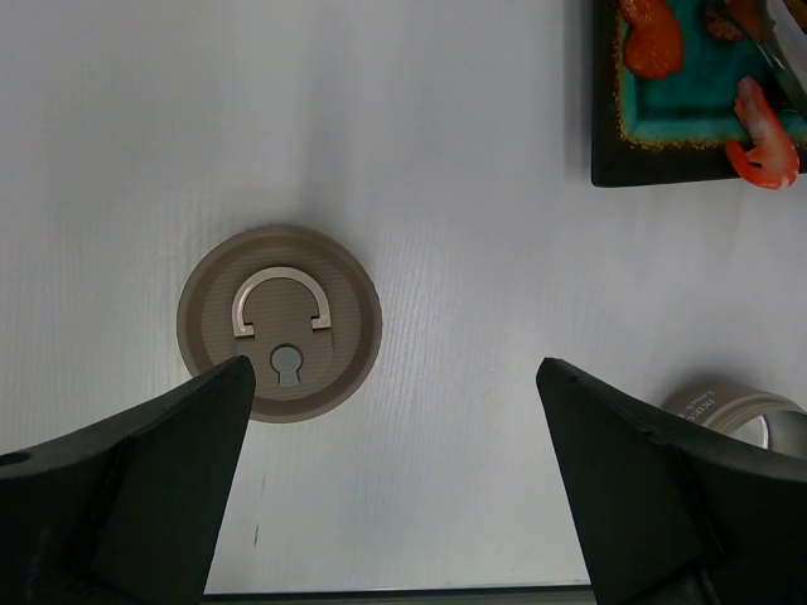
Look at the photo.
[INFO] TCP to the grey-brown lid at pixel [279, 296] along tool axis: 10.3 centimetres
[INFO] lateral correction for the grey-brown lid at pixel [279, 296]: left
